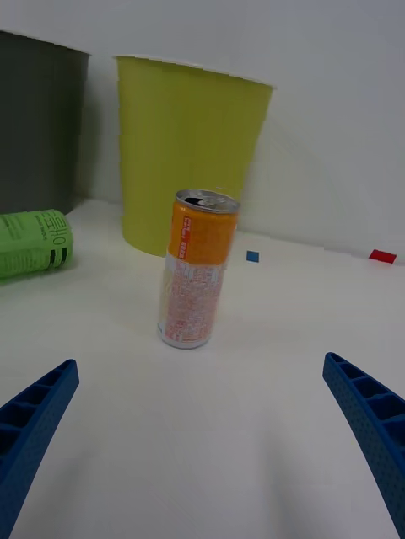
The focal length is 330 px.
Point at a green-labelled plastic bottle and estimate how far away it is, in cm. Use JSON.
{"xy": [32, 242], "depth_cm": 32.8}
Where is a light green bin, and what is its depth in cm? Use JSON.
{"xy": [180, 161], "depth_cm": 38.3}
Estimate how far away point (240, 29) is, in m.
0.466
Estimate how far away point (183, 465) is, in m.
0.207
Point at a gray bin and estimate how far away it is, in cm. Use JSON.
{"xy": [38, 136], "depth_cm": 42.3}
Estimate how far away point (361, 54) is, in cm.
46.6
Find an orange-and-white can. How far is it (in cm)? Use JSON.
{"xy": [197, 269], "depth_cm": 25.8}
